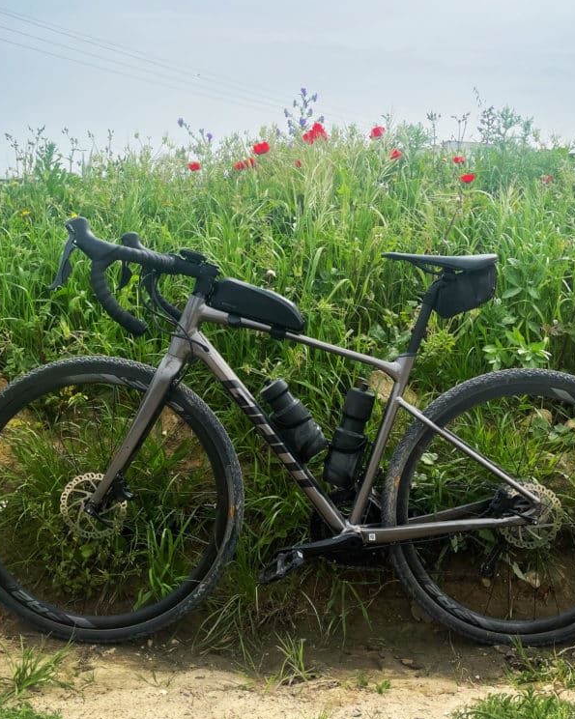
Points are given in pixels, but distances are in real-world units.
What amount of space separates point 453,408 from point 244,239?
1735mm

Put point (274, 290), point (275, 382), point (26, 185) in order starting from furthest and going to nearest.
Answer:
point (26, 185), point (274, 290), point (275, 382)

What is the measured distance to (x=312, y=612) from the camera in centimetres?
363

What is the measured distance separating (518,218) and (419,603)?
237 cm

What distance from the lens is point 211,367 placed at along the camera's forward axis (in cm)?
332

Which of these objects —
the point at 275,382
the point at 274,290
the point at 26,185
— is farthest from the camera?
the point at 26,185

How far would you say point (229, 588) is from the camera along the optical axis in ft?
11.9

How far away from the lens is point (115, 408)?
3.90 metres

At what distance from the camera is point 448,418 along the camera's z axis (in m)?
3.41

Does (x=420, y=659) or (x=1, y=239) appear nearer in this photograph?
(x=420, y=659)

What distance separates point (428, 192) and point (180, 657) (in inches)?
133

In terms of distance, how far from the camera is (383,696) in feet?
10.5

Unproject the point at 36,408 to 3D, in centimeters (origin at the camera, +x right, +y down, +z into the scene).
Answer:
(-115, 22, 396)

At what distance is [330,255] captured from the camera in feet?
14.1

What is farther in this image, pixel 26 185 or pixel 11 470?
pixel 26 185

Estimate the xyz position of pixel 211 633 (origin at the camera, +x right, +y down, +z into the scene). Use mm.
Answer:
(-308, 1106, 3548)

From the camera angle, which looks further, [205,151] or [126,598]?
[205,151]

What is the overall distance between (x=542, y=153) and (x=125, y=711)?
6.47m

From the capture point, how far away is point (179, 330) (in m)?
3.29

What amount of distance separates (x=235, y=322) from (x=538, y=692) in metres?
1.76

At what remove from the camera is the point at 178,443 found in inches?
151

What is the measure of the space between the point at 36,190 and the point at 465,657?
13.3ft

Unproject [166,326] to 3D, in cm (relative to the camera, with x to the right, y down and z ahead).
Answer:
(-56, -16, 396)
